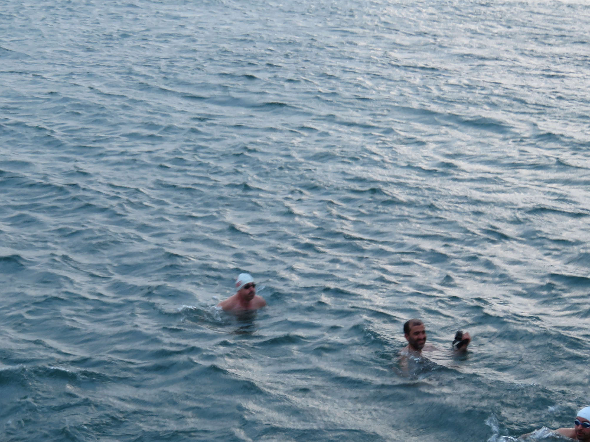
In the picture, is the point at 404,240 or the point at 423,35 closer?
the point at 404,240

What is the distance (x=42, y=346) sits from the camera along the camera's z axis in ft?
49.4

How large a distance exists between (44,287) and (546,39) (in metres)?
22.3

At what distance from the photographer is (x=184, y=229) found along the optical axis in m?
19.5

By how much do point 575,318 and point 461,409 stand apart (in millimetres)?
3543

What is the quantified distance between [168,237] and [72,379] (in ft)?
18.1

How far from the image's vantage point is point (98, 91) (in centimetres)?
2892

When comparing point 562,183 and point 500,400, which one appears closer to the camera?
point 500,400

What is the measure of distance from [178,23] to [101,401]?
2541 centimetres

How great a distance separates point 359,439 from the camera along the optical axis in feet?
42.8

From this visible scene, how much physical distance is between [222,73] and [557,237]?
14.7m

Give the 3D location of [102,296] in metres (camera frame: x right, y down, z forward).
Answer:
(-3.43, 1.35, 16.86)

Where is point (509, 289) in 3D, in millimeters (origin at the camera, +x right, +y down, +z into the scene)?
(3801, 1233, 17164)

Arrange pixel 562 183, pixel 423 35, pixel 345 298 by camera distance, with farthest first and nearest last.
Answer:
pixel 423 35 → pixel 562 183 → pixel 345 298

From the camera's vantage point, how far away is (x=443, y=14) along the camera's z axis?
37929 mm

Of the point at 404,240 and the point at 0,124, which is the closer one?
the point at 404,240

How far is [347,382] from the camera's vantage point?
14.4m

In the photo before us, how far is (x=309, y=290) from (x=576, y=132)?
11035 millimetres

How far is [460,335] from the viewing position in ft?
48.2

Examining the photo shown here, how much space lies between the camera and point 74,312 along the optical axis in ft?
53.5

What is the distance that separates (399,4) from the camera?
39814 mm

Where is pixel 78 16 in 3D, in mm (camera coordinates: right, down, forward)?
(-8564, -8089, 38068)

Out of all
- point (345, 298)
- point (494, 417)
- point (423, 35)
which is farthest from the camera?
point (423, 35)
